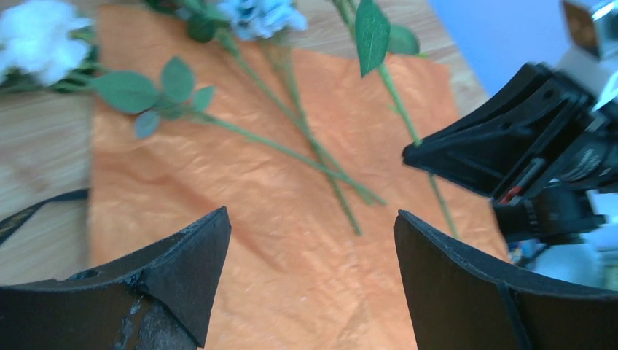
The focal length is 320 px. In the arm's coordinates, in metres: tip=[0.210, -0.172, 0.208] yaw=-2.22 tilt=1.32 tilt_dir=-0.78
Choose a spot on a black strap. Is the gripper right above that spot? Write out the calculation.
Black strap: pixel (16, 220)
Spot straight below the gripper: (222, 265)
Gap right in the image ≈ -0.167 m
Gap up in the image ≈ 0.023 m
Image right, in the arm's axes = (cos(yaw), sin(yaw)) = (cos(-2.22), sin(-2.22)) = (-0.605, -0.797)
Image up, in the arm's axes = (-sin(yaw), cos(yaw)) = (0.797, -0.605)
Move = gap right × image right + gap up × image up = -0.167 × (-0.605, -0.797) + 0.023 × (0.797, -0.605) = (0.119, 0.119) m
Goal = tip + move = (0.210, -0.172) + (0.119, 0.119) = (0.329, -0.053) m
Length of the move = √(0.119² + 0.119²) = 0.168 m
Lined up (within 0.02 m)? 0.168 ≥ 0.02, so no
